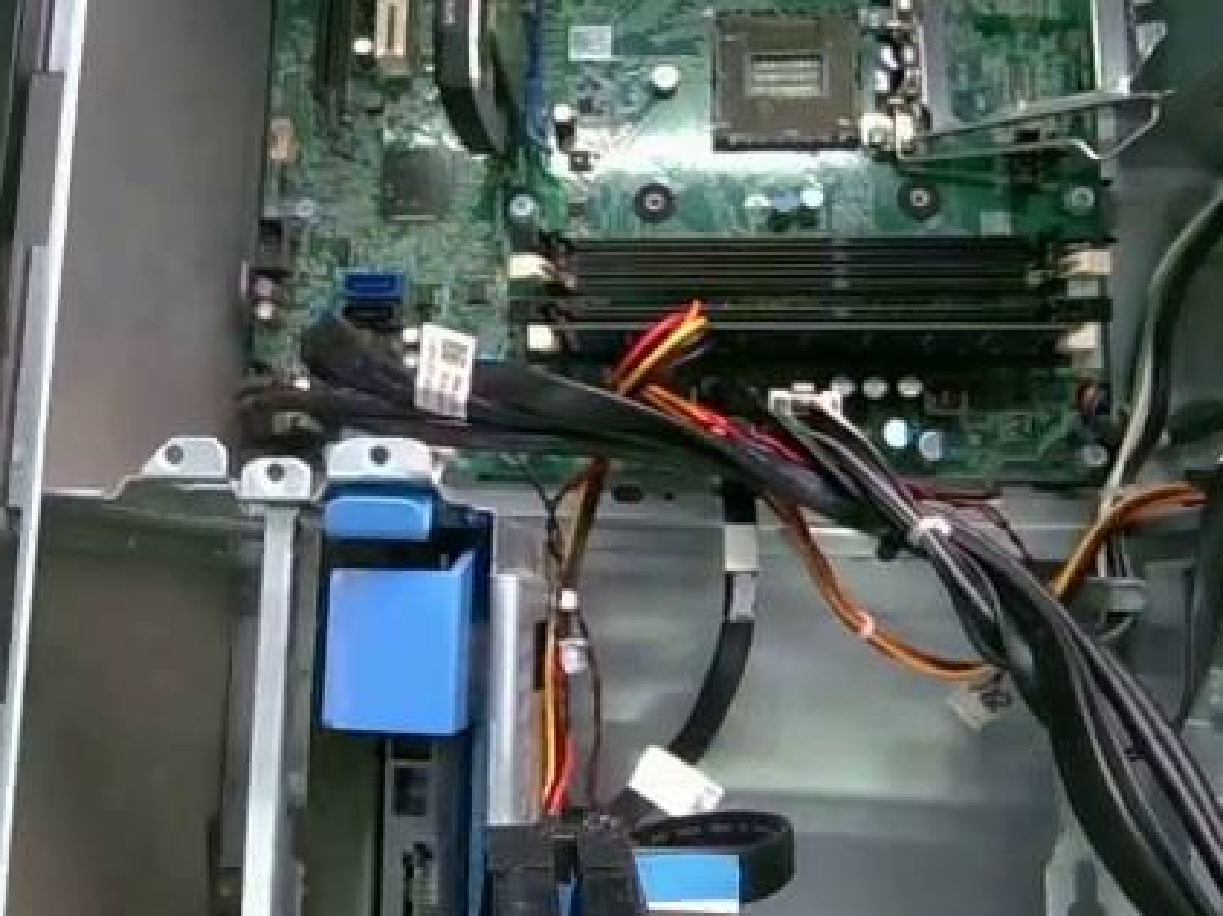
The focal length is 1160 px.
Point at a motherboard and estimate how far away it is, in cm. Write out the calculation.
Pixel: (673, 10)
Edges: (273, 101), (1099, 101)
Size in pixels = 1099 - 273 = 826 px
Physical size: about 23.5 cm
Depth = focal length * physical size / size in pixels = 1160 * 23.5 / 826 = 33.0 cm
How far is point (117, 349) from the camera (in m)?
0.255
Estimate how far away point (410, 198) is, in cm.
34.4
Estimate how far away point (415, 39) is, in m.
0.348
